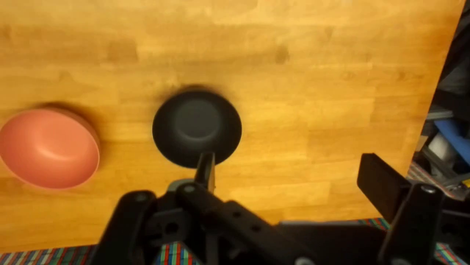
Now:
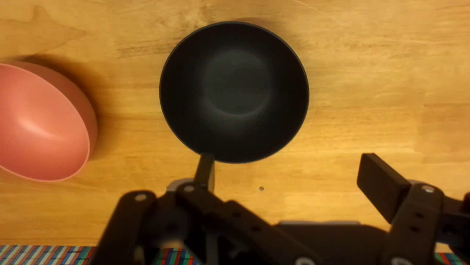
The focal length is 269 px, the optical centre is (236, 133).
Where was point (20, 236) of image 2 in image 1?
[11, 244]
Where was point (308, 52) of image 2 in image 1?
[240, 102]
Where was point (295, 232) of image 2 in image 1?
on the gripper
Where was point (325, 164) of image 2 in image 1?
[255, 168]
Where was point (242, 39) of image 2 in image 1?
[202, 95]
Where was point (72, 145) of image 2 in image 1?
[77, 164]
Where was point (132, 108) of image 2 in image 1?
[124, 136]
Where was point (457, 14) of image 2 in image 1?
[317, 83]
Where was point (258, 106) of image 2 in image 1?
[211, 133]
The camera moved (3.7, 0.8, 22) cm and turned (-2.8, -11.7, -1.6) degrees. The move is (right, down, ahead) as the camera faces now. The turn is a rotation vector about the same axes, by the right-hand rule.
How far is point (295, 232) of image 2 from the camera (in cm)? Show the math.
Match in image 1: it moves with the camera, so can't triangulate
Depth by eye ≈ 9.0 cm
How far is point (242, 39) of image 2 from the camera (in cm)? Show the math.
Match in image 1: (202, 95)
Lens distortion: small
Without the rotation = (202, 95) rotated by (2.8, 11.7, 1.6) degrees = (258, 81)
Parallax in y = 81 − 39 = 42 px
Pixels from centre = 81 − 133 = -52 px
Depth = (focal length × move down − pixels from centre × move ahead) ÷ parallax = (269 × 0.8 − (-52) × 22) ÷ 42 = (215.2 − (-1144)) ÷ 42 = 1359.2 ÷ 42 = 32.4 cm
